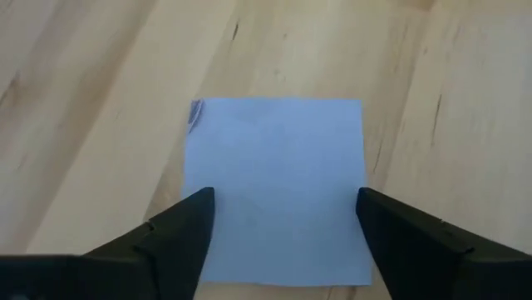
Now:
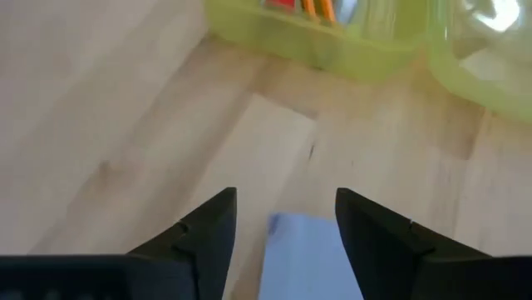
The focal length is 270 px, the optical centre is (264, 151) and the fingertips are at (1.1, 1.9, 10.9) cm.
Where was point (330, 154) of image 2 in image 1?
[258, 31]
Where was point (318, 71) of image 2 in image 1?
out of view
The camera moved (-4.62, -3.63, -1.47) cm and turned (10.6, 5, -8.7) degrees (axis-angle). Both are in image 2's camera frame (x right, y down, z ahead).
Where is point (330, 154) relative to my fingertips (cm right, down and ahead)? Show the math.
Match in image 1: (258, 31)
Lens distortion: small
Without the rotation = (258, 31) rotated by (-10.6, -5, 8.7) degrees = (249, 85)
Disparity in x = 249 − 330 = -81 px
Pixels from centre = 249 − 264 = -15 px
Depth = (focal length × move right − pixels from centre × move ahead) / disparity = (270 × (-4.62) − (-15) × (-1.47)) / (-81) = (-1247.4 − 22.05) / (-81) = -1269.45 / (-81) = 15.7 cm
Right of the camera = (x − centre x) × depth / focal length = (330 − 264) × 15.7 / 270 = 3.8 cm
Down from the camera = (y − centre y) × depth / focal length = (154 − 151) × 15.7 / 270 = 0.2 cm
Offset = (right, down, depth) − fingertips = (3.8, 0.2, 15.7) − (1.1, 1.9, 10.9) = (2.7, -1.7, 4.8) cm
If I closed now, would that point be between the fingertips? no
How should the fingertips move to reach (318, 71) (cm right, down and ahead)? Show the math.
Match in image 1: out of view, so can't triangulate
Depth ≈ 17.5 cm
Right of the camera = (x − centre x) × depth / focal length = (318 − 264) × 17.5 / 270 = 3.5 cm
Down from the camera = (y − centre y) × depth / focal length = (71 − 151) × 17.5 / 270 = -5.2 cm
Offset = (right, down, depth) − fingertips = (3.5, -5.2, 17.5) − (1.1, 1.9, 10.9) = (2.4, -7.1, 6.6) cm
If I closed now, would that point be between the fingertips? no
